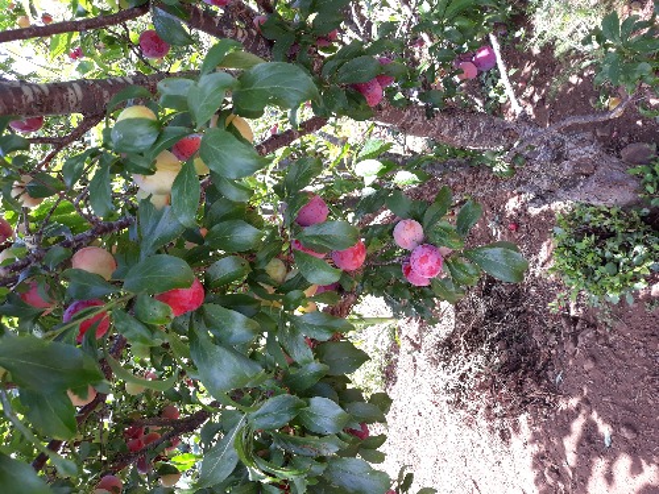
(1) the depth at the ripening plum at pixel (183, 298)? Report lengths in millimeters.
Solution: Maybe 708 mm.
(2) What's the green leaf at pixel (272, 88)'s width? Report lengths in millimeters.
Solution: I'd put it at 34 mm.
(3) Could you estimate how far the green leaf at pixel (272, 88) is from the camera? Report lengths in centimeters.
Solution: It's about 64.6 cm away.
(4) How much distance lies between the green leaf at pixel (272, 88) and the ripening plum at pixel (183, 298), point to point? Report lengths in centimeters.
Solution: About 20.3 cm.
